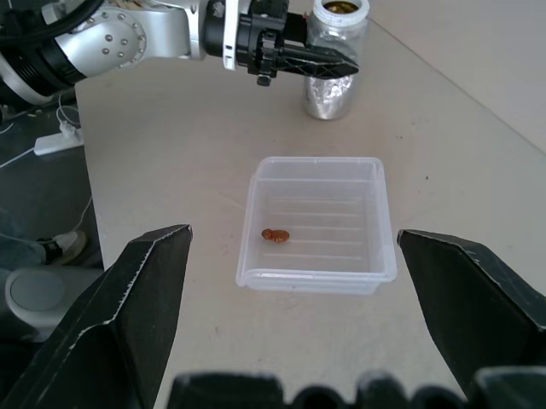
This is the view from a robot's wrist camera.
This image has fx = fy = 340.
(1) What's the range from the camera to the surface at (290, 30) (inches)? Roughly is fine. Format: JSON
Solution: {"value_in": 11}
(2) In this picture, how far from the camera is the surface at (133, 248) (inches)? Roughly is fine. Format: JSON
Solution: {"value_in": 3}
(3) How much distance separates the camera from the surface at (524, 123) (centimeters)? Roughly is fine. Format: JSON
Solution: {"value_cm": 33}
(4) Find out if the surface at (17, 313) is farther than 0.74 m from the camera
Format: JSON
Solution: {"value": false}
